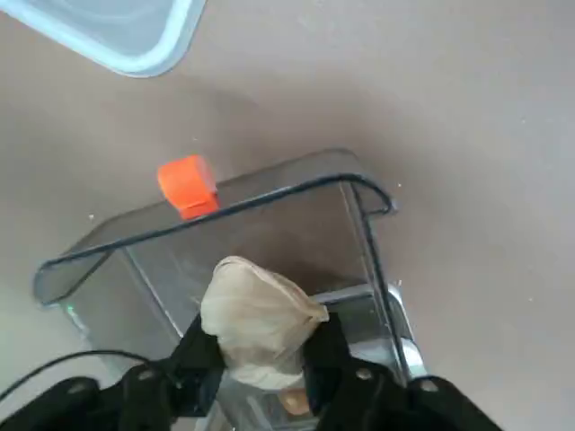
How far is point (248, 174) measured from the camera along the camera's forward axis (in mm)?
200

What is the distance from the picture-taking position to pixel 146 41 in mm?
171

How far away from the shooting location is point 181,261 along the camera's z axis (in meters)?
0.23

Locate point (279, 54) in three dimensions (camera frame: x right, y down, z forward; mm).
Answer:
(-5, -81, 171)

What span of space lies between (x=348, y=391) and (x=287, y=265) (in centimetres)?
13.8

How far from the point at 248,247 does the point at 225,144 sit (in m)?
0.07

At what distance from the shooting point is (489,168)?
0.19m

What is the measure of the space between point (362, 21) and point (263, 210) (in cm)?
11.2

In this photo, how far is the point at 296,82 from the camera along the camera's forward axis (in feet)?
0.58

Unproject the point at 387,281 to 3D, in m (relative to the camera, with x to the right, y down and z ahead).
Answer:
(0.064, 0.041, 0.227)

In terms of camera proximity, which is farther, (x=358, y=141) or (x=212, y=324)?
(x=358, y=141)

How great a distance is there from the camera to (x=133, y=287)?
0.24 metres

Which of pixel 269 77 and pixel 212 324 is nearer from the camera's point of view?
pixel 212 324

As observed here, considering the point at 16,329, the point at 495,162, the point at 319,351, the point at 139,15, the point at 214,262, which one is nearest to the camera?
the point at 319,351

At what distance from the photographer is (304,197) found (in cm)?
20.4

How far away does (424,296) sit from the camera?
9.10 inches

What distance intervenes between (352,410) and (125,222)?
17.4 cm

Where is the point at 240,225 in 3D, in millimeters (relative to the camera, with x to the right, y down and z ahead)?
(-31, 4, 216)

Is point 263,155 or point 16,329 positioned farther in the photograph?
point 16,329

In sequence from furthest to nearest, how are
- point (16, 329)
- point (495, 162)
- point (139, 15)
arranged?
point (16, 329) > point (495, 162) > point (139, 15)

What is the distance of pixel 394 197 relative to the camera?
0.659ft

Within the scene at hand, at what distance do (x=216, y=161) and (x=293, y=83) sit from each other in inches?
2.38

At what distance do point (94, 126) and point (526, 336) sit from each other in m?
0.31
